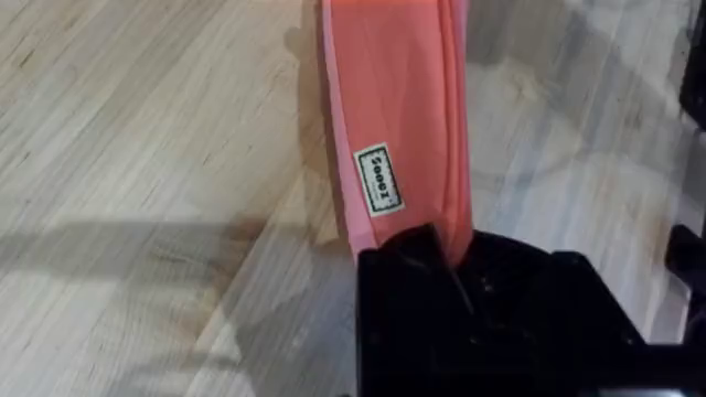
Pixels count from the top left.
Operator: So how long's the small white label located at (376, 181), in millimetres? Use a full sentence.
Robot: The length of the small white label located at (376, 181) is about 34 millimetres.
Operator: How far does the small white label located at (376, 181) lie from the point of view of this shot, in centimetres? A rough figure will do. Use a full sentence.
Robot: The distance between the lens and the small white label located at (376, 181) is 19 centimetres.
